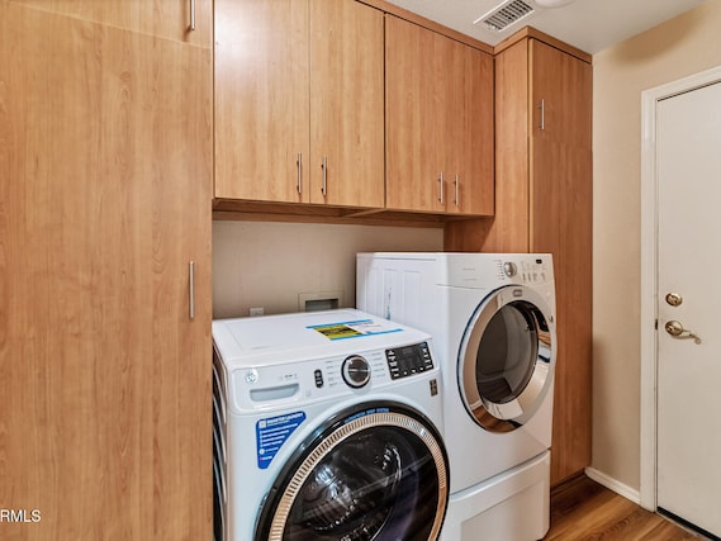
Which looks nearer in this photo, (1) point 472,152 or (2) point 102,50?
(2) point 102,50

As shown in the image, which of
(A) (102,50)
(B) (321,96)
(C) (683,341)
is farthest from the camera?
(C) (683,341)

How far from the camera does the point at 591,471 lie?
86.2 inches

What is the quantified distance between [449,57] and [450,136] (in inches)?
14.9

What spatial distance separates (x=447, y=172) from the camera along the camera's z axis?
1.85 metres

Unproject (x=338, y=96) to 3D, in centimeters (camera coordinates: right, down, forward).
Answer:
(-9, -71, 154)

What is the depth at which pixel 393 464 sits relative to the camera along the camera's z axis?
48.9 inches

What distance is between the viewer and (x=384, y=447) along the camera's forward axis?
122 centimetres

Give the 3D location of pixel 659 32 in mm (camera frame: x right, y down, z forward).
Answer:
(1458, -1163, 1856)

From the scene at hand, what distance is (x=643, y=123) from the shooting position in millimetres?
1910

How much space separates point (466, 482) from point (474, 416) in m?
0.25

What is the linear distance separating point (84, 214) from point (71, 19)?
459 mm

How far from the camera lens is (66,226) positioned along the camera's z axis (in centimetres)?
88

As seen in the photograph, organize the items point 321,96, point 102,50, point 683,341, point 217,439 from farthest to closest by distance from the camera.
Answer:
point 683,341 > point 321,96 > point 217,439 > point 102,50

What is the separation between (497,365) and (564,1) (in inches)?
59.0

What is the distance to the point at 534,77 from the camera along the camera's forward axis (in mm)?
1875

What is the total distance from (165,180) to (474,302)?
43.4 inches

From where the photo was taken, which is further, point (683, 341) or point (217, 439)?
point (683, 341)

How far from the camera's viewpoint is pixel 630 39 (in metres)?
1.97

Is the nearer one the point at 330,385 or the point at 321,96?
the point at 330,385

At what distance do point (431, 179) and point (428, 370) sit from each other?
937mm

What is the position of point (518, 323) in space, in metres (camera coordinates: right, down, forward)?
(0.70, 0.24, 1.68)

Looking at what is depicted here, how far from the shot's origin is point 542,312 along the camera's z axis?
1.65 m
